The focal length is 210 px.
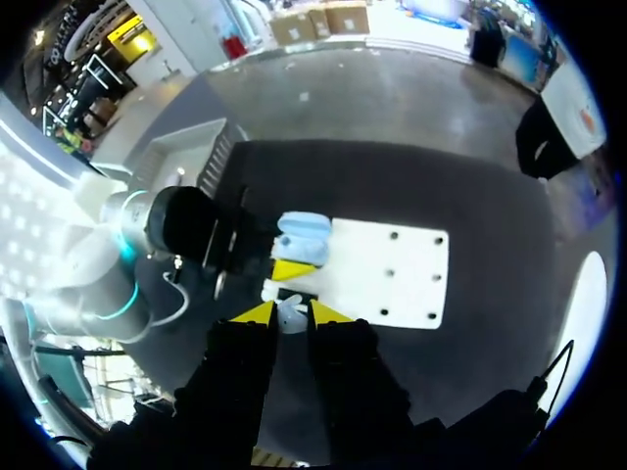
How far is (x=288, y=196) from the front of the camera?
38.6 cm

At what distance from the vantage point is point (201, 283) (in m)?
0.370

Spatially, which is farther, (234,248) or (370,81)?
(370,81)

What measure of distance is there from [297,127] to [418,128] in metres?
0.910

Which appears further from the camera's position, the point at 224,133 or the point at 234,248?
the point at 224,133

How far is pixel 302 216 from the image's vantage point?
0.179 metres

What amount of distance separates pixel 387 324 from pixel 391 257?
0.104 meters

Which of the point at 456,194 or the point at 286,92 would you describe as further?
the point at 286,92

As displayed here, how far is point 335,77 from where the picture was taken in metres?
1.597

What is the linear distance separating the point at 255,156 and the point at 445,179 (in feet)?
1.326

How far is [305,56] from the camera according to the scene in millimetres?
1926

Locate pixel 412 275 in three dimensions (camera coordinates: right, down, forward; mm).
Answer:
(170, 72, 278)

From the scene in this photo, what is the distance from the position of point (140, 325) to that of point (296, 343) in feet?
0.828

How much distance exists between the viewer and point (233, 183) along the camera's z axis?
43.2 cm

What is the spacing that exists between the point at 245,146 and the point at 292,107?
1375 mm

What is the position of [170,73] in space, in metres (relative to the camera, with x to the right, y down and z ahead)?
(-2.241, -2.666, 2.279)

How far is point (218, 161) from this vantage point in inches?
16.65

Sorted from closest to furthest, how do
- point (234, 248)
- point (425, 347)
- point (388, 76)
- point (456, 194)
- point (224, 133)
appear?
point (234, 248) → point (425, 347) → point (456, 194) → point (224, 133) → point (388, 76)

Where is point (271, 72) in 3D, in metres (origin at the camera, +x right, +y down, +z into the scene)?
(-0.343, -1.824, 1.916)

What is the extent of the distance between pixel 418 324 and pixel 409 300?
0.142 ft

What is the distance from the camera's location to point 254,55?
2.197 metres

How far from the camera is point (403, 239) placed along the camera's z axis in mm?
301

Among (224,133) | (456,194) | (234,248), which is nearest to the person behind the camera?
(234,248)
